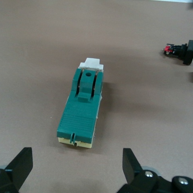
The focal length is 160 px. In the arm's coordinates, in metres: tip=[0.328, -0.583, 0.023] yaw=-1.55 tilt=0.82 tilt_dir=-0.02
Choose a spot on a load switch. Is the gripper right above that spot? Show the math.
Load switch: at (81, 106)
Where the gripper would land: (78, 166)
Offset right in the image ≈ 0.004 m
Offset up in the image ≈ 0.066 m
Image right, in the arm's axes = (cos(yaw), sin(yaw)) = (cos(-1.55), sin(-1.55)) = (0.021, -1.000)
Image up, in the arm's axes = (-sin(yaw), cos(yaw)) = (1.000, 0.021)
Move = offset right * image right + offset up * image up = 0.004 * (0.021, -1.000) + 0.066 * (1.000, 0.021) = (0.066, -0.003) m
Target = tip + move = (0.328, -0.583) + (0.066, -0.003) = (0.394, -0.586) m
Length of the move = sqrt(0.066^2 + (-0.003)^2) = 0.066 m
Lined up (within 0.02 m)? 0.066 >= 0.02, so no
